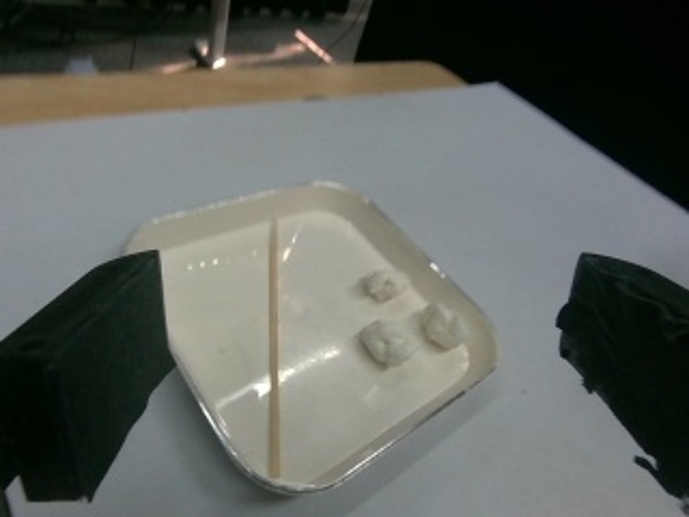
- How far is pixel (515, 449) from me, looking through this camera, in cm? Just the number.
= 22.2
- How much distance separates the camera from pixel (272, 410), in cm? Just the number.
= 19.7
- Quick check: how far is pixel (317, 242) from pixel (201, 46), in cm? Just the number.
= 181.3
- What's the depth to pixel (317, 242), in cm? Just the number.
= 27.9
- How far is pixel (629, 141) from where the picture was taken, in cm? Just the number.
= 82.2
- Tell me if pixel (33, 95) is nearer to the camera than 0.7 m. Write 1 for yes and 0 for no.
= 1
